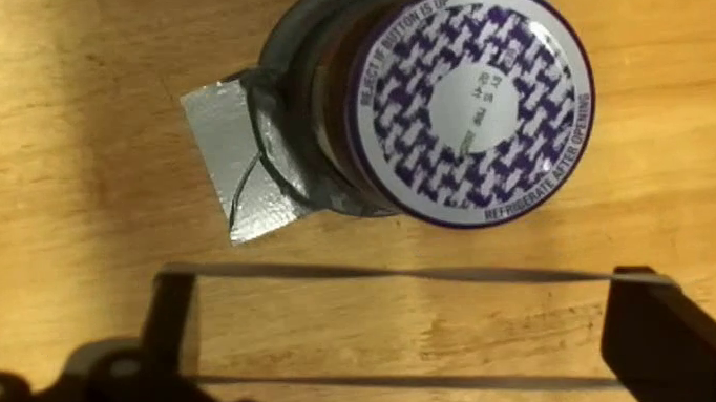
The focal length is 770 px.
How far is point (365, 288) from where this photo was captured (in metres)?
0.356

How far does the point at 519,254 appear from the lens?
36.6 cm

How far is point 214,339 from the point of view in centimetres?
34.7

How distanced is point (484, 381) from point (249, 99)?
172mm

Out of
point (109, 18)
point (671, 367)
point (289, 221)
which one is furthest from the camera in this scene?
point (289, 221)

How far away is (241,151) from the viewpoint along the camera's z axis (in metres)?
0.334

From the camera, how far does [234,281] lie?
1.130 ft

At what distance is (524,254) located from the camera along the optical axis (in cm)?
36.6

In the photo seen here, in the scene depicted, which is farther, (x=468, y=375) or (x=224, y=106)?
(x=468, y=375)

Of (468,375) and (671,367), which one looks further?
(468,375)

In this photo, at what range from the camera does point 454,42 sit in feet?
0.673

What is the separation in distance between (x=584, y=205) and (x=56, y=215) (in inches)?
9.35

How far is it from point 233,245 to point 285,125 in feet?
0.195

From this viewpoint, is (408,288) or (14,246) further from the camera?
(408,288)

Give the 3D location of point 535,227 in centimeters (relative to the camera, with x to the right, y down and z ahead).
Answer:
(8.0, 1.2, 36.5)

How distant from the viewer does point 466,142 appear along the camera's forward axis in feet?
0.691

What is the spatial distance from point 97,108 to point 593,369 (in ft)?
0.849

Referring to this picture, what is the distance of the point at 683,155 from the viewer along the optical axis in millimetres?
371

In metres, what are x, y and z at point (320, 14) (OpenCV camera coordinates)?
(-0.016, -0.078, 0.322)

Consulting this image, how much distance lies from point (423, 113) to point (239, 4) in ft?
0.488

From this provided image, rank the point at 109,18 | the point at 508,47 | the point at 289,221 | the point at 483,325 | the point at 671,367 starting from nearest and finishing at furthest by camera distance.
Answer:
the point at 671,367
the point at 508,47
the point at 109,18
the point at 289,221
the point at 483,325

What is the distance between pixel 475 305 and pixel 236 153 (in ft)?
0.429

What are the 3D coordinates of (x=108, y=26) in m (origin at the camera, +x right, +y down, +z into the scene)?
(-0.106, -0.075, 0.316)
